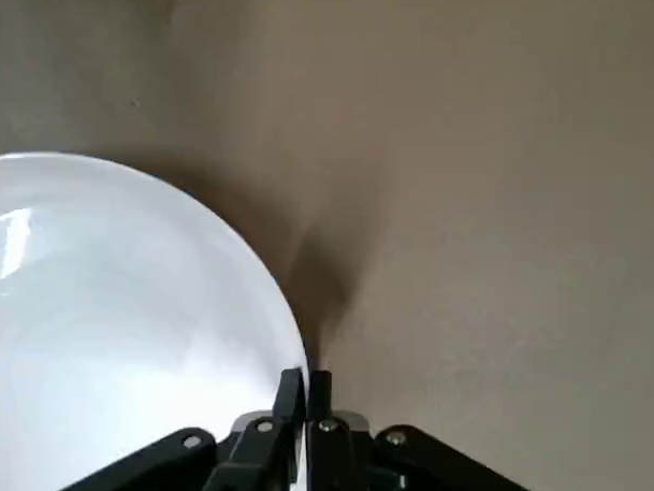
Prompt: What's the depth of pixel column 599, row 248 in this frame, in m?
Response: 0.156

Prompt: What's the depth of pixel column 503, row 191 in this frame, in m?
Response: 0.152

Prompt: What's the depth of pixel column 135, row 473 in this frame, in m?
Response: 0.093

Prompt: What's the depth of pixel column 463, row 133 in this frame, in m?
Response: 0.148

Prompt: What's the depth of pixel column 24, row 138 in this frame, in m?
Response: 0.149

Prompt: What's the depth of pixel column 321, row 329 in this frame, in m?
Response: 0.162

